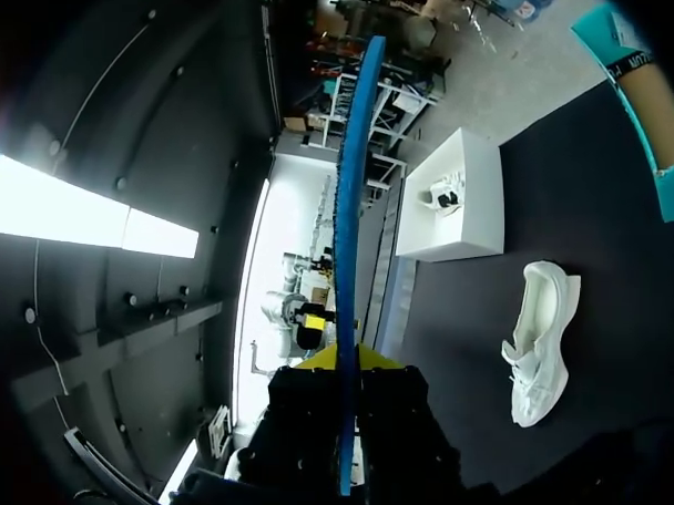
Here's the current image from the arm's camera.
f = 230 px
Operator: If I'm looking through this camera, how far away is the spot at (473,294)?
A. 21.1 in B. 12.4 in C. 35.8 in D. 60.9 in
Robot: A.
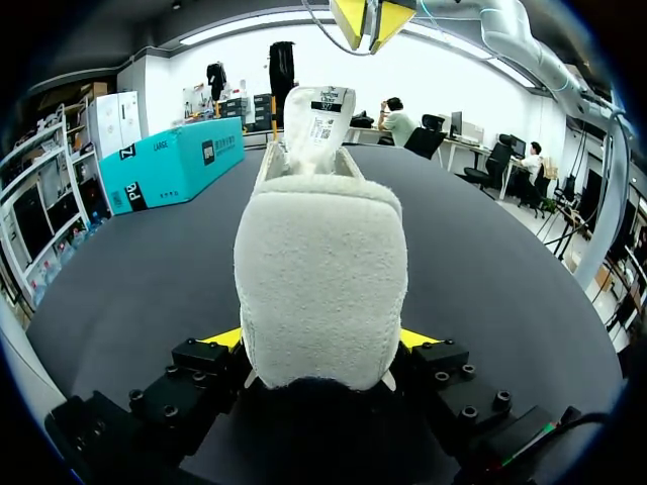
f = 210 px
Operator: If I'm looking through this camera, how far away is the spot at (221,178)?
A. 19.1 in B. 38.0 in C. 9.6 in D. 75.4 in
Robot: A.
